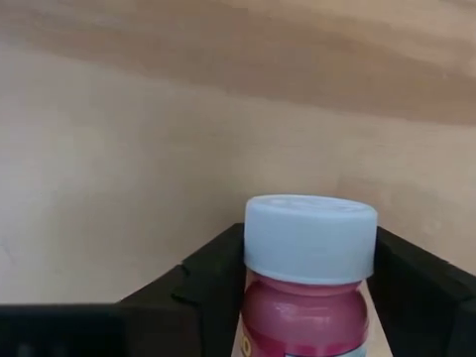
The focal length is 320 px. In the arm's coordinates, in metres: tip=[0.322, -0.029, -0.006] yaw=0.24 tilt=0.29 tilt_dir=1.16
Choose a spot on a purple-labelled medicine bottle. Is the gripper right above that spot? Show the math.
Purple-labelled medicine bottle: pixel (307, 297)
Spot straight below the gripper: (307, 234)
Offset right in the picture ≈ -0.007 m
Offset up in the picture ≈ -0.008 m
Picture right, in the arm's axes = (cos(yaw), sin(yaw)) = (cos(0.24), sin(0.24)) = (0.971, 0.238)
Picture up, in the arm's axes = (-sin(yaw), cos(yaw)) = (-0.238, 0.971)
Move = offset right × picture right + offset up × picture up = -0.007 × (0.971, 0.238) + (-0.008) × (-0.238, 0.971) = (-0.005, -0.009) m
Target = tip + move = (0.322, -0.029) + (-0.005, -0.009) = (0.317, -0.038) m
Distance to move = √((-0.005)² + (-0.009)²) = 0.010 m
Lined up (within 0.02 m)? 0.010 < 0.02, so yes
